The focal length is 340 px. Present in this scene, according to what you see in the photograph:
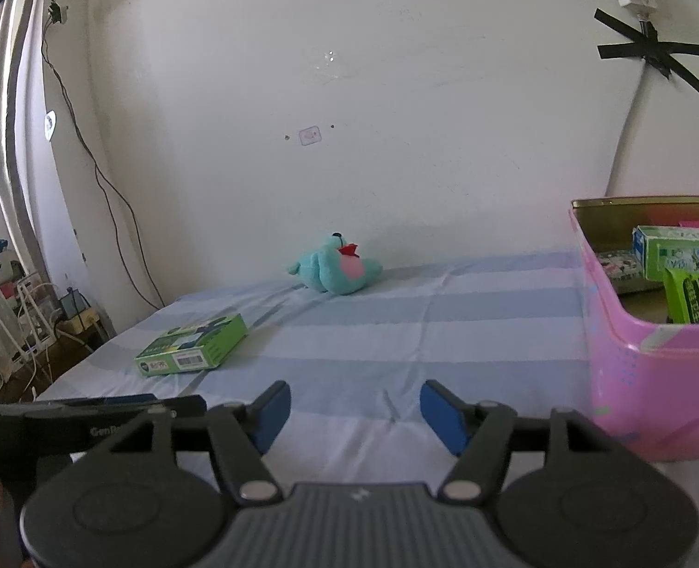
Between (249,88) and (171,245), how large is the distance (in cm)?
38.6

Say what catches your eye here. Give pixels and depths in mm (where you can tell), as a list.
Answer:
- pink bin [639,383]: 93 mm
- green medicine box [192,346]: 315 mm
- teal plush toy [335,267]: 402 mm
- green-and-white carton [676,253]
- green pack [696,295]

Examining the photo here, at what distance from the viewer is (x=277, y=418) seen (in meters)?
0.113

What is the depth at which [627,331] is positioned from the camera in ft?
0.315

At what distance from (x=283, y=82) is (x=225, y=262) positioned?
1.146ft

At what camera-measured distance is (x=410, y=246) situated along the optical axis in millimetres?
479

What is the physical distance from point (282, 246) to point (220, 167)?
0.602 feet

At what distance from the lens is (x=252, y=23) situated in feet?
1.391

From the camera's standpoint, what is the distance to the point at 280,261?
1.914 ft

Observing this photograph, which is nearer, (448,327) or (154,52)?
(448,327)

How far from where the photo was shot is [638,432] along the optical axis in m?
0.097

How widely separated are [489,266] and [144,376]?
0.434 m

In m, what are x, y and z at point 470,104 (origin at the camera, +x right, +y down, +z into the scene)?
(0.146, -0.225, 0.369)

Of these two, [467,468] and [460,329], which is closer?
[467,468]

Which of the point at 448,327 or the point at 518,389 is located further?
the point at 448,327

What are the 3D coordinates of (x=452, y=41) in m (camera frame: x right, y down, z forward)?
(0.124, -0.307, 0.341)

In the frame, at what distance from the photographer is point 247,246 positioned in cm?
59.9

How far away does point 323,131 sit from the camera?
0.461 metres
